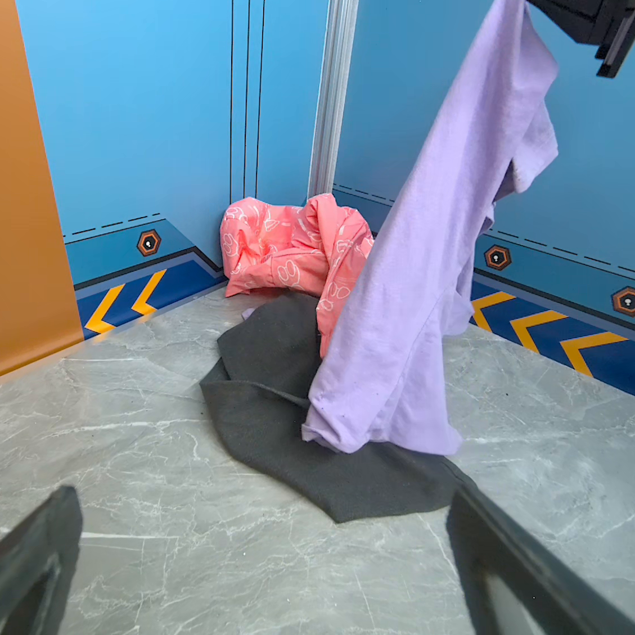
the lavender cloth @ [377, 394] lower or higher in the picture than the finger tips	higher
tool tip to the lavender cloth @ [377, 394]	30.9 centimeters
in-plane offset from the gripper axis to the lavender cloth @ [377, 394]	11.1 centimeters to the right / 16.9 centimeters down
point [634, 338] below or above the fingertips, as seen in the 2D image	above
